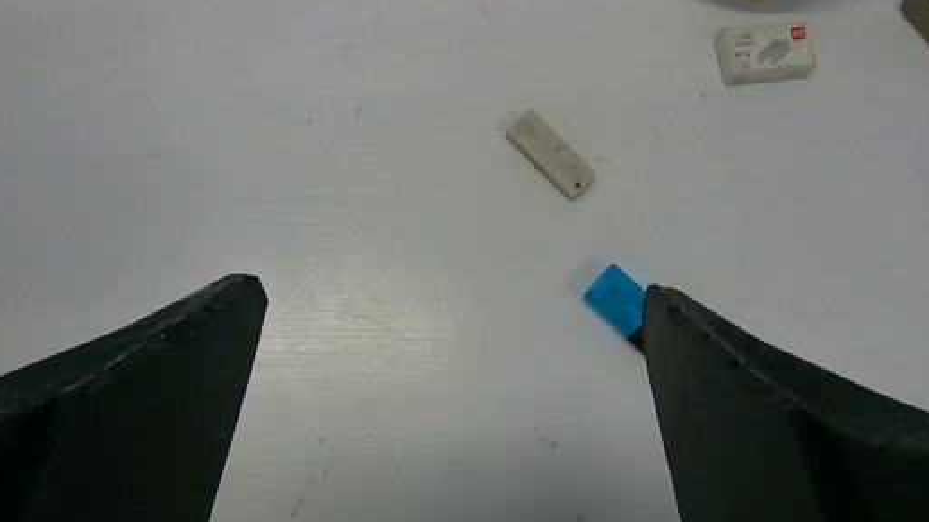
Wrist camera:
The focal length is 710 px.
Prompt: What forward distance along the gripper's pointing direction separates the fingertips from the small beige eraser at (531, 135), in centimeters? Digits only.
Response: 20.8

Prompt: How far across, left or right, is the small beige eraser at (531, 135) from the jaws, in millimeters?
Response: 35 right

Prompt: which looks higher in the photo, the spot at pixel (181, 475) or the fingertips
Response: the fingertips

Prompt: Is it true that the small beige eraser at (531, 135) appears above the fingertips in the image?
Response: yes

